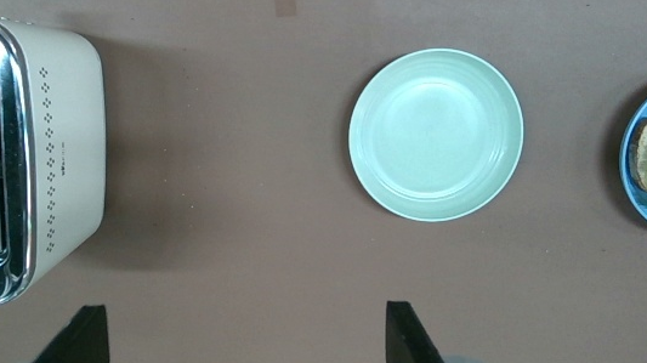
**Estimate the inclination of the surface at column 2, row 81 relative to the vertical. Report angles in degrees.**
86

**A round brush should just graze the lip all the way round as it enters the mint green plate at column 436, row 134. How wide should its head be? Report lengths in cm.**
18.3

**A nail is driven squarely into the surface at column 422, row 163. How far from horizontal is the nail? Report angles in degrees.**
88

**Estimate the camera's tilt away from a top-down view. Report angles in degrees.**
14

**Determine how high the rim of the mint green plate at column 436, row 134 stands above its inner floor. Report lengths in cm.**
1.2

